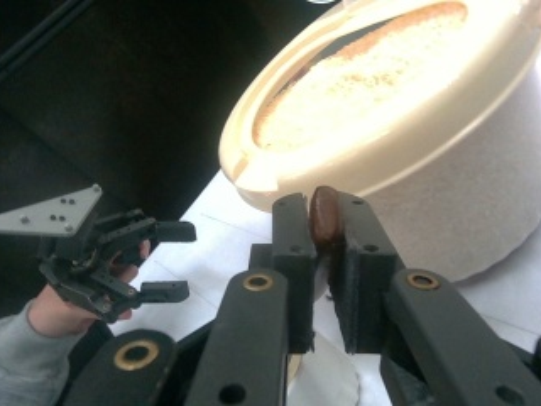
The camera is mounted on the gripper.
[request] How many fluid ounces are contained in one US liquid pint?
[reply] One US liquid pint contains 16 US fluid ounces.
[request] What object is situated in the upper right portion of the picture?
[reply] It is a cream-rimmed container holding a pale, grainy material.
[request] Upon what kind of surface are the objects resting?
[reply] A flat white surface
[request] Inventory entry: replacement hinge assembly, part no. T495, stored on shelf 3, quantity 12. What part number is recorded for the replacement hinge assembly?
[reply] Part no. T495
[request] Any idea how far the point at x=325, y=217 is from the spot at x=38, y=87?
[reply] Approximately 119.9 cm.
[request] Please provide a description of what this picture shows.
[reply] A dark gripper holds a small brown item in front of an open, cream-rimmed container of pale, grainy material on a white surface, while a person's hand holds a second dark gripper at the left.
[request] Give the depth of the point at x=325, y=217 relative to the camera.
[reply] The point at x=325, y=217 sits about 9.3 cm away.
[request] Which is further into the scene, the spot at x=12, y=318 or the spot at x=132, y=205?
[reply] It would be the spot at x=132, y=205.
